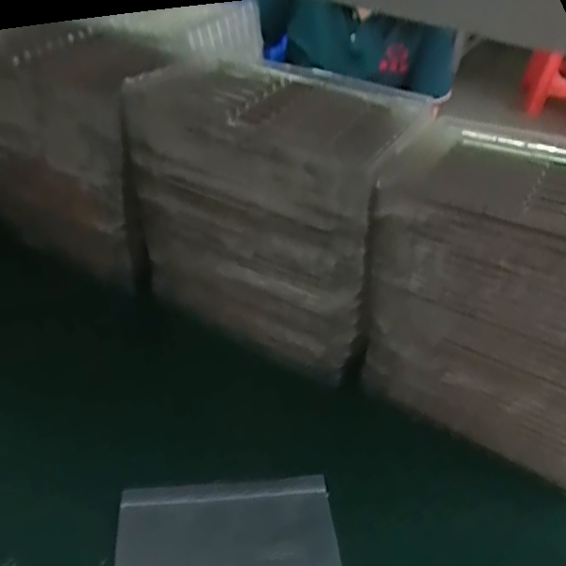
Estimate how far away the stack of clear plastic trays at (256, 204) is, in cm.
68.7
